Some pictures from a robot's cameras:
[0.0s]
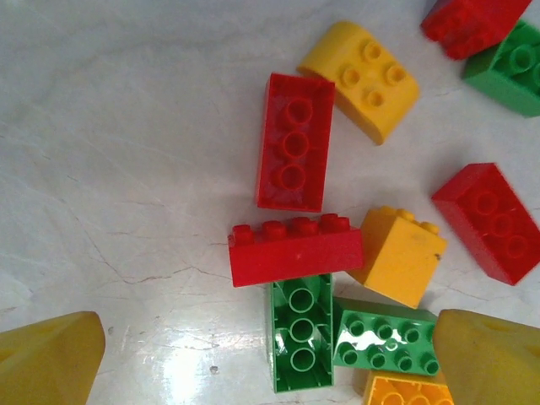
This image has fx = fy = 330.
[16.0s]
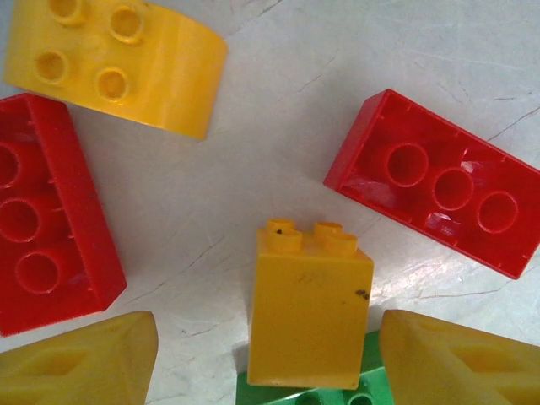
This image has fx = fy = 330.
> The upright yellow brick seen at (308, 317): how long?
4.8 centimeters.
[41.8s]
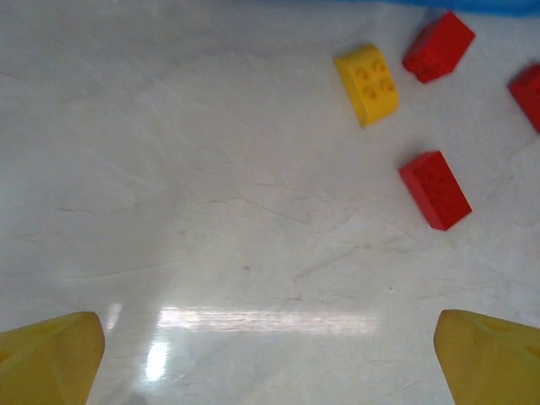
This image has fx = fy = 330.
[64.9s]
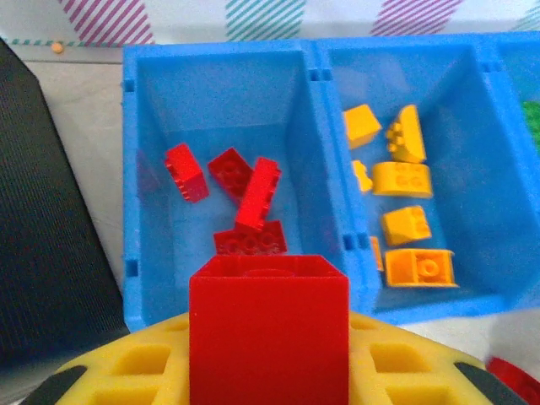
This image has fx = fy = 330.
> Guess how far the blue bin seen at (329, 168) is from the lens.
23.9 centimeters.
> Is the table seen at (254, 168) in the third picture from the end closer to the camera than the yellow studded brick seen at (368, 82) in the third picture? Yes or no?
Yes.
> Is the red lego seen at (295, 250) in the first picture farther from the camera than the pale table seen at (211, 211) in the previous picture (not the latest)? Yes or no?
No.
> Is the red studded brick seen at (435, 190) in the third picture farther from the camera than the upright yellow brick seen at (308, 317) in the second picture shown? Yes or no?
Yes.
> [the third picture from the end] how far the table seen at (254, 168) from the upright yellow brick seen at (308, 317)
5.2 centimeters.
